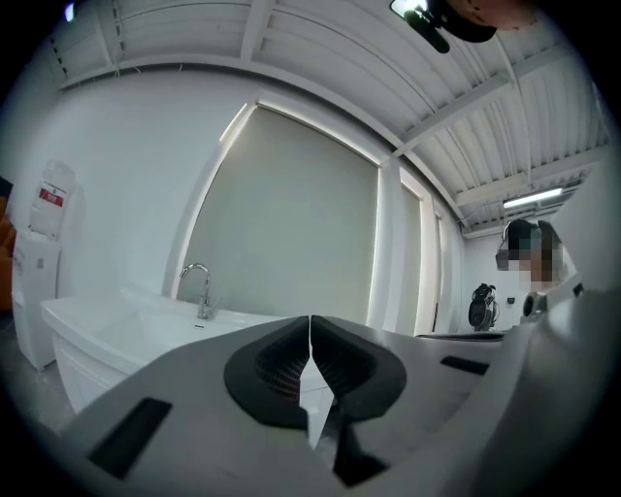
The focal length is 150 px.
Q: How far is the faucet from where the picture was taken? Not visible? Then just say "null".
A: around 56.9 cm
Q: The point at x=212, y=157 nearer to the lens than the point at x=414, y=232?
A: yes
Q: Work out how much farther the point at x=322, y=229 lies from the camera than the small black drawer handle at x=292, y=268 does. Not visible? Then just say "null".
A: null
